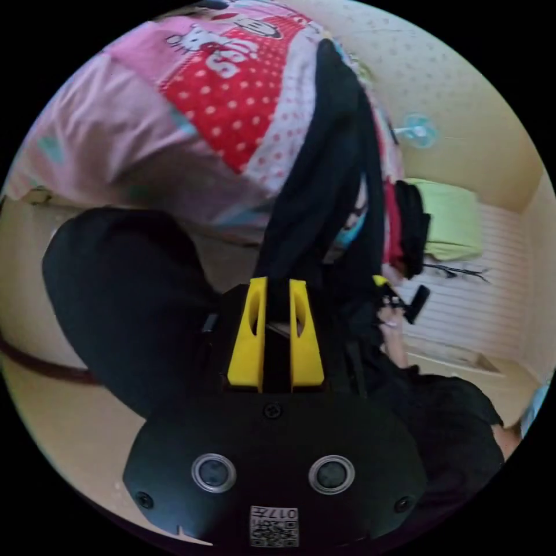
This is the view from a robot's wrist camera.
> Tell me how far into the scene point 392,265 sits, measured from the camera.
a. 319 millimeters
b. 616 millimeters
b
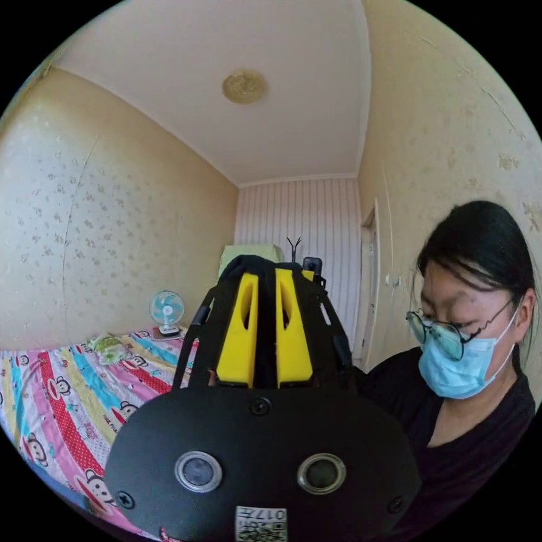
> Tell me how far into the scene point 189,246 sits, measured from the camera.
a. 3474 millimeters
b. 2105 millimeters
b
